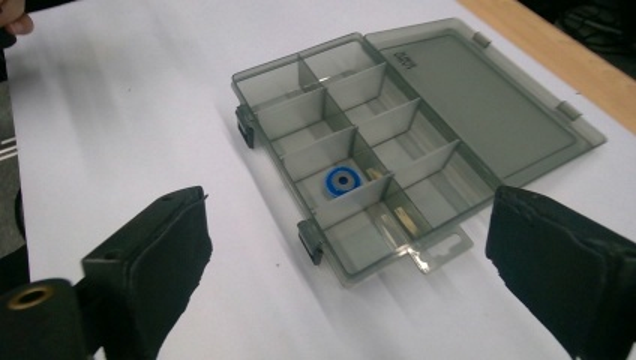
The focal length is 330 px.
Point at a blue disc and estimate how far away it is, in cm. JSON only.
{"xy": [342, 180], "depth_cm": 26.8}
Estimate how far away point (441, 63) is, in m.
0.335
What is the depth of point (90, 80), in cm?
33.0
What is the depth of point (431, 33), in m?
0.349
